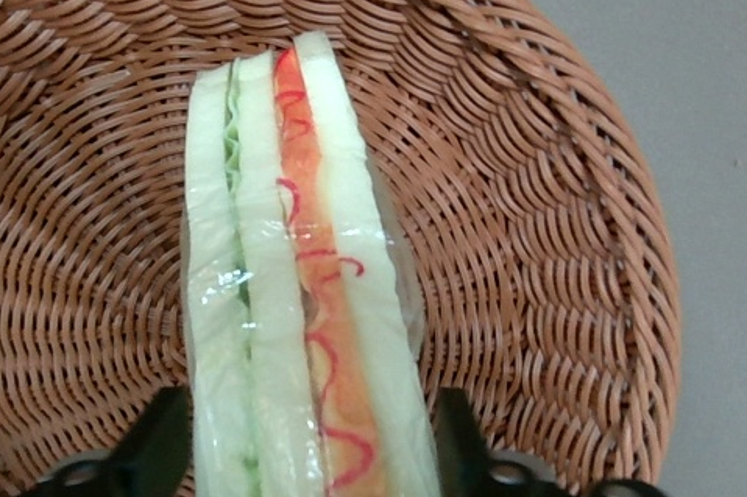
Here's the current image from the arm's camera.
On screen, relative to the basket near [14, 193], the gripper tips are lower.
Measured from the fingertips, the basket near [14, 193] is 14.1 cm away.
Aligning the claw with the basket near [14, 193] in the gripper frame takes 11.4 cm left and 5.1 cm up.
